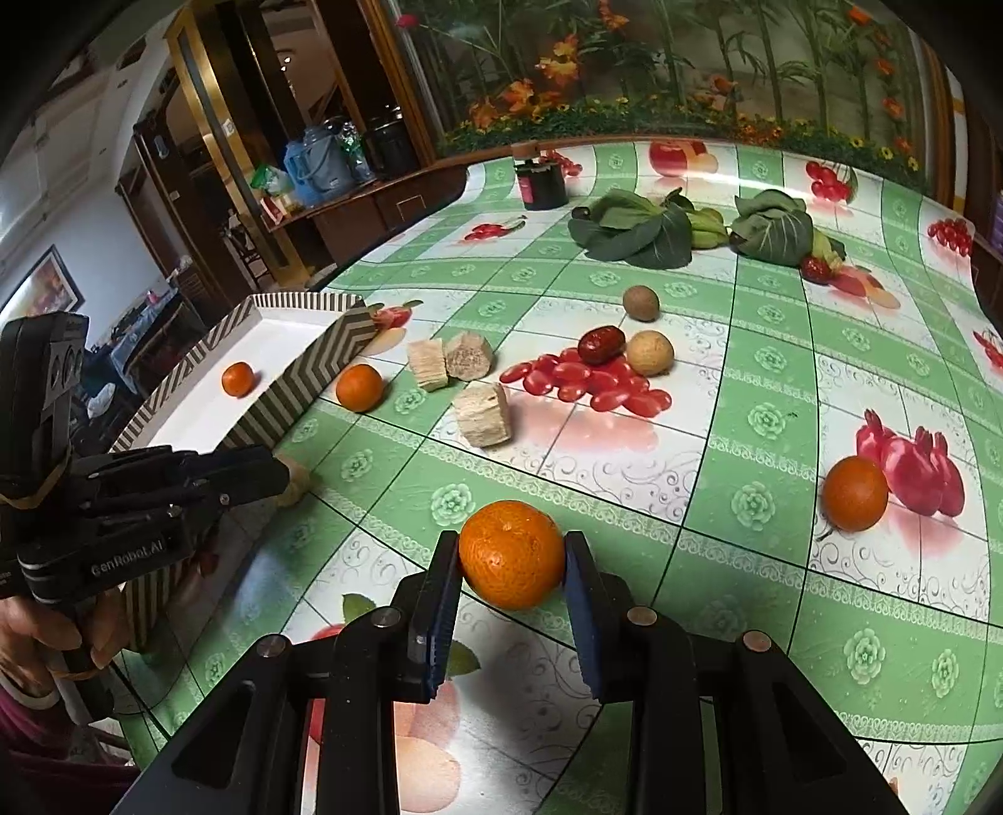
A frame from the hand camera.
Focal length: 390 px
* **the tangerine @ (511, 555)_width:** 3.0 cm
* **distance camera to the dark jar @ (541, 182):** 37.8 cm
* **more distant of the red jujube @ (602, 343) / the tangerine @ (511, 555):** the red jujube
